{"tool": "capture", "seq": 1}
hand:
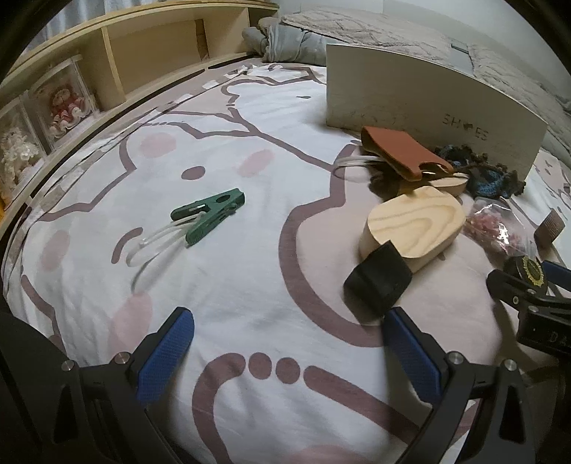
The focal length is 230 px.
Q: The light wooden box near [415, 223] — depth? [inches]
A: 4.7 inches from the camera.
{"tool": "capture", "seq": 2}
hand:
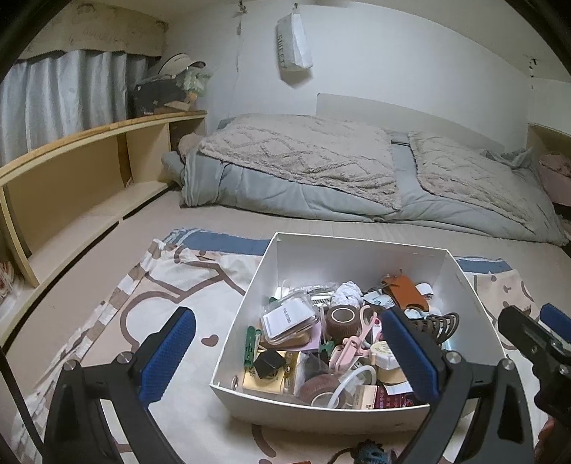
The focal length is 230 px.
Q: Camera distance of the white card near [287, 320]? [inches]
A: Maybe 10.4 inches.
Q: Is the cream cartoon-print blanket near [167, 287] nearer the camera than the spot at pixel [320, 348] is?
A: no
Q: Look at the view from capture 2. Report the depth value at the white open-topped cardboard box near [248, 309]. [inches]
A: Close to 9.8 inches.
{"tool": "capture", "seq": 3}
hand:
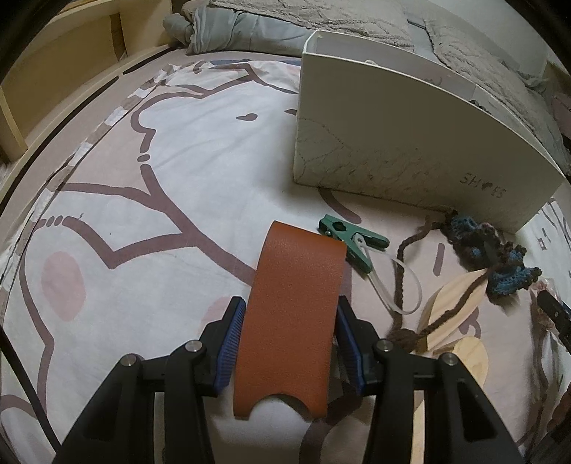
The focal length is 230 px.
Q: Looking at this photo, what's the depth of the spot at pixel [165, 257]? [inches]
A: Around 5.3 inches.
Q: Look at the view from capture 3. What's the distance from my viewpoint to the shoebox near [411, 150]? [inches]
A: Around 5.7 inches.
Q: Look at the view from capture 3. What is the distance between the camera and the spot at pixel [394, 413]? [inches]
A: Around 1.6 inches.
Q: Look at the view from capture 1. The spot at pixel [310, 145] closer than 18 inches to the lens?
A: yes
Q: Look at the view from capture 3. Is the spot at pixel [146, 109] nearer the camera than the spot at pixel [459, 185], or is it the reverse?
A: Closer: the spot at pixel [459, 185]
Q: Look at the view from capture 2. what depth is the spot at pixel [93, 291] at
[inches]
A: I'd estimate 12.9 inches.
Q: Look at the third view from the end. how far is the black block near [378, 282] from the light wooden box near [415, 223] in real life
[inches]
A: Looks like 1.9 inches.
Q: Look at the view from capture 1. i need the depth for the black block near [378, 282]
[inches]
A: The depth is 3.8 inches.
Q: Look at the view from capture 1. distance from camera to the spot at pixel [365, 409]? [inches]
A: It's about 2.9 inches away.
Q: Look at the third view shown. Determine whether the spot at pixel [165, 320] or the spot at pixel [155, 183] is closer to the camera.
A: The spot at pixel [165, 320] is in front.
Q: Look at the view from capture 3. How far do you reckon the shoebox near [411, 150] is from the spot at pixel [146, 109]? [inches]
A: Roughly 12.4 inches in a straight line.
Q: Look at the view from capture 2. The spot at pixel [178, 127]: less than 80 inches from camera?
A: yes
